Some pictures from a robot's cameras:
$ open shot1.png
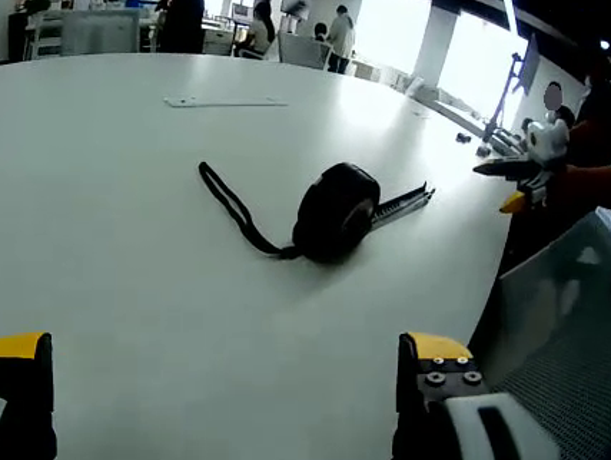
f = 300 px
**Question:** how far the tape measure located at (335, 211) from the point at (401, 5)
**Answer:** ~6421 millimetres

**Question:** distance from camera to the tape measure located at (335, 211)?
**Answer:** ~264 millimetres

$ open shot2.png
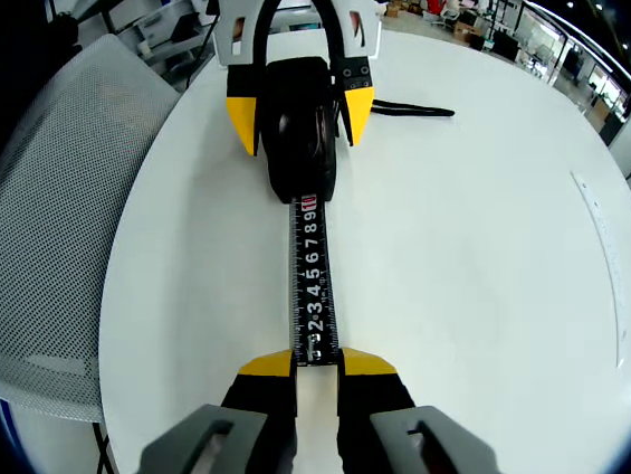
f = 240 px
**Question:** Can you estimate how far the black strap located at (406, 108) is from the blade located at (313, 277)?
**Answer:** ~200 millimetres

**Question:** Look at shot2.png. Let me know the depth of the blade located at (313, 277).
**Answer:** ~132 millimetres

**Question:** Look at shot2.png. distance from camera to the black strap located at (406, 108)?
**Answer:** ~209 millimetres

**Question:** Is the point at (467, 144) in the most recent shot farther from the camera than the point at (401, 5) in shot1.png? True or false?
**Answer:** False

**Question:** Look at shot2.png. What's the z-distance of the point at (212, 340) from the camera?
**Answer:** ~128 millimetres

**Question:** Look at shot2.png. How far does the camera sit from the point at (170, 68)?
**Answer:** ~1120 millimetres

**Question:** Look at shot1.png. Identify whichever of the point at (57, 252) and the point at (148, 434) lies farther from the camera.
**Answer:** The point at (57, 252)

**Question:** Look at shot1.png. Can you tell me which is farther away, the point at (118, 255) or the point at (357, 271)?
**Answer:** The point at (357, 271)

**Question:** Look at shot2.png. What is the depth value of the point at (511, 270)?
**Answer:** ~133 millimetres

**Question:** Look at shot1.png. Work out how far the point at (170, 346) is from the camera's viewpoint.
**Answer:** ~175 millimetres

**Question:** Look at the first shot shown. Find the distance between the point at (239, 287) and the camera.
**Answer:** ~235 millimetres

